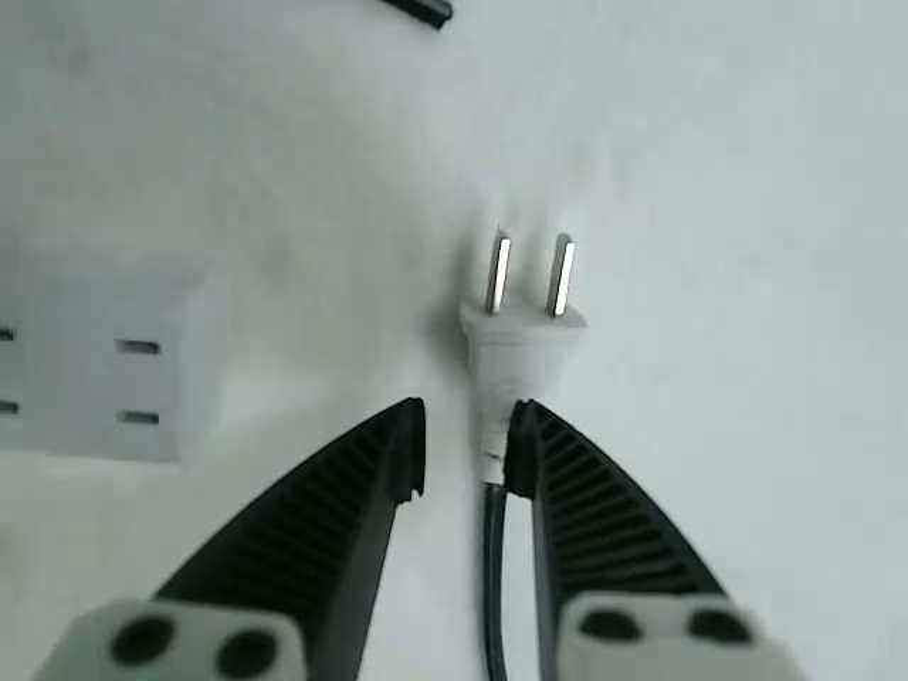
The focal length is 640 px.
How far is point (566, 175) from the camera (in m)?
0.125
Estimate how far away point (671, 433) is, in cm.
14.6
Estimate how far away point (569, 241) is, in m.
0.127
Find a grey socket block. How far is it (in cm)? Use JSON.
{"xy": [111, 351], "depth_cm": 10.3}
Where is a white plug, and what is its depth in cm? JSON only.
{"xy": [521, 339], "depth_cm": 13.0}
